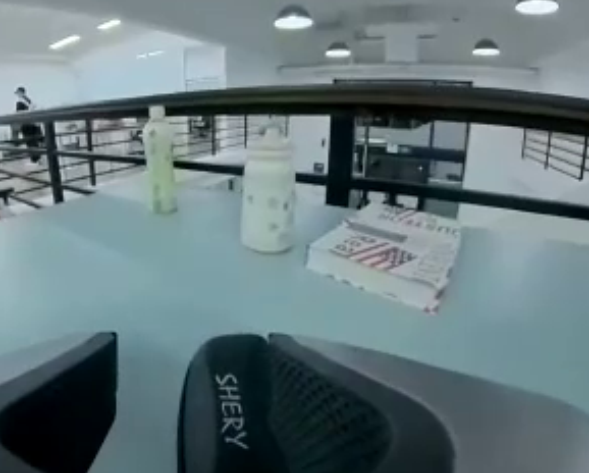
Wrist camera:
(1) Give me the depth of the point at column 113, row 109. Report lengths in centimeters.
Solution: 93.5 cm.
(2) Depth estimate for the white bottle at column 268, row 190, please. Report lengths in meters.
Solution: 0.433 m.
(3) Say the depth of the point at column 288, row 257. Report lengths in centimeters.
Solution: 46.2 cm.
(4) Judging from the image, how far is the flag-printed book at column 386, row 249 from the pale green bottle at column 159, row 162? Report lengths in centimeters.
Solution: 43.5 cm.
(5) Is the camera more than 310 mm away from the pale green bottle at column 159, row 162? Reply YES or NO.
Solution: YES.
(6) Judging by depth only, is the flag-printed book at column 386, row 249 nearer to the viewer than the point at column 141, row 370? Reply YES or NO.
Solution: NO.
